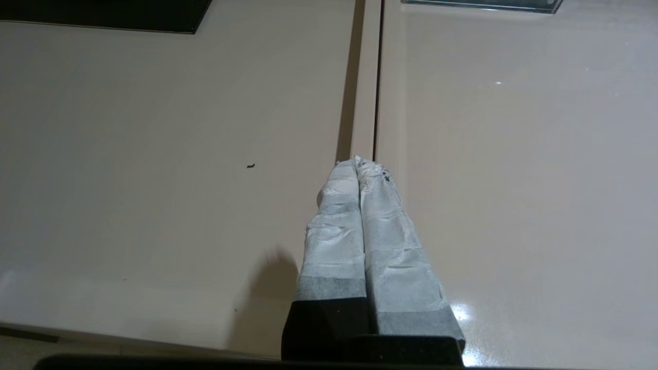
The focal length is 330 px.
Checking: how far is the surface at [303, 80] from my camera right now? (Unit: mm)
290mm

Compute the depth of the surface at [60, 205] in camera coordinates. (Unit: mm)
235mm

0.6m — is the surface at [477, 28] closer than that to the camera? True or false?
True

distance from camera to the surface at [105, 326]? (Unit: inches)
7.5in

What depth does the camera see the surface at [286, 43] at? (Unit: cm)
31.4cm

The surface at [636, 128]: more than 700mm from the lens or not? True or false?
False

